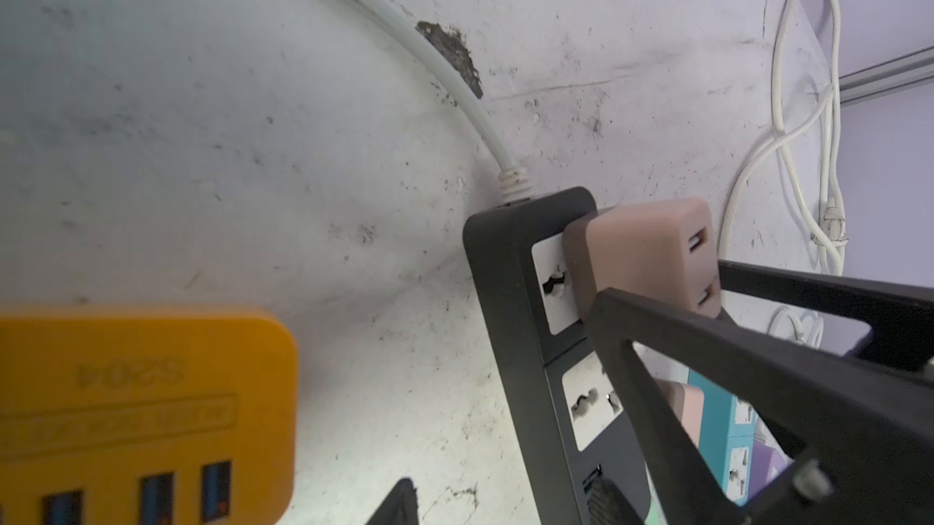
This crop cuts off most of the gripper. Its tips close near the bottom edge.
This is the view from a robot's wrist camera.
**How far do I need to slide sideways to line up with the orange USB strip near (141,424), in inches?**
Left by 2.8 in

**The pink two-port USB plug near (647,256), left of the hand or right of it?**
Right

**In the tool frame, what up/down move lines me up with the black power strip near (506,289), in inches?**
Up by 1.1 in

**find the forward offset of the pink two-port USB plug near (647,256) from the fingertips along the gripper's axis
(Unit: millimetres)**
About 45 mm

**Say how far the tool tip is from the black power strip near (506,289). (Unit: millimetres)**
About 68 mm

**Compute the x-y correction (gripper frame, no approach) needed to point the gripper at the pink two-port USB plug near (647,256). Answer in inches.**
Right by 1.7 in, up by 1.8 in

